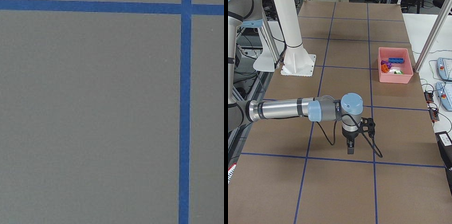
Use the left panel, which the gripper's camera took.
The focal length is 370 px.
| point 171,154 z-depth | 13.8in |
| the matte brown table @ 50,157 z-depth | 14.2in |
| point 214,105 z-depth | 13.6in |
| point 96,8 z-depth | 13.7in |
